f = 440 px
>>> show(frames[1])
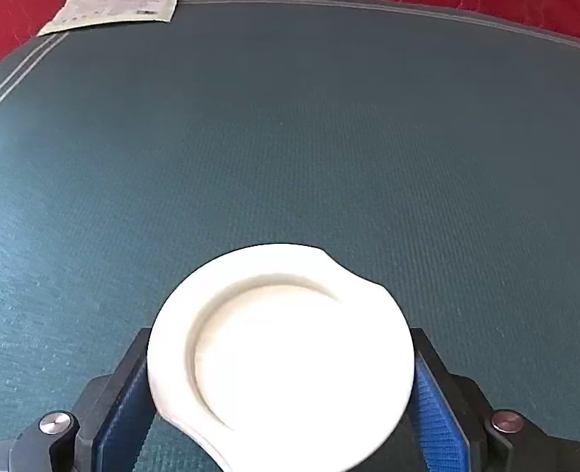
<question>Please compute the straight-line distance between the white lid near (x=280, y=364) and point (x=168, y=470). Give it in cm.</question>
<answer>approximately 5.7cm</answer>
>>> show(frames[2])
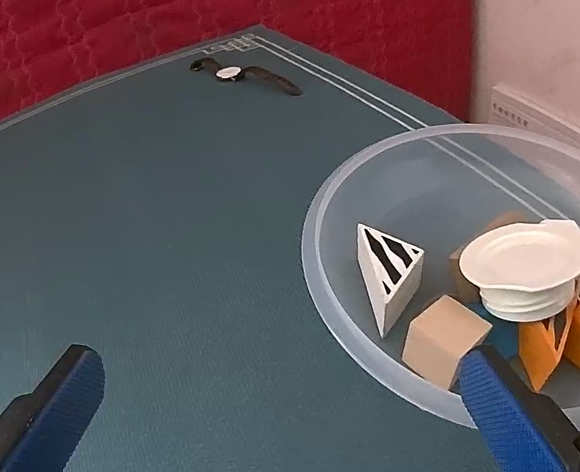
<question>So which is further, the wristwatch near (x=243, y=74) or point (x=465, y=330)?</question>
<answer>the wristwatch near (x=243, y=74)</answer>
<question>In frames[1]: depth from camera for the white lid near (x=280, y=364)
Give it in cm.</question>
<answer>approximately 11.3cm</answer>
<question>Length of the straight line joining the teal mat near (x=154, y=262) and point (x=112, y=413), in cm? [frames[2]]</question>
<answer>approximately 10.7cm</answer>
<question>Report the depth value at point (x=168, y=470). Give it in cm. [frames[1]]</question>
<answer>approximately 12.4cm</answer>
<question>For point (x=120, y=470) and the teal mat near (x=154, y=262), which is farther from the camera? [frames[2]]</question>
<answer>the teal mat near (x=154, y=262)</answer>
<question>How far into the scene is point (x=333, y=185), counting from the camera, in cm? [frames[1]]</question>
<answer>approximately 22.3cm</answer>
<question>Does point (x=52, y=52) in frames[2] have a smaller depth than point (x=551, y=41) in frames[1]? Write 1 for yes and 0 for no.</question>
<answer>0</answer>
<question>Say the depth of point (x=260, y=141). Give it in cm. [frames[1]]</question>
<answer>approximately 24.7cm</answer>
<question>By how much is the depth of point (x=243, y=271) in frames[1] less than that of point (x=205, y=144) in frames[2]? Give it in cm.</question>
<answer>25.0cm</answer>
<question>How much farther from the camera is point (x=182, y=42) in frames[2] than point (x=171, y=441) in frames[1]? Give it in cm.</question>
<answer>47.3cm</answer>
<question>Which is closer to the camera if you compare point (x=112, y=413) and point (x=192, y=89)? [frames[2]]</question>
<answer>point (x=112, y=413)</answer>
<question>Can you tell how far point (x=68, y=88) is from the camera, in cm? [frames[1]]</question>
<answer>approximately 28.9cm</answer>
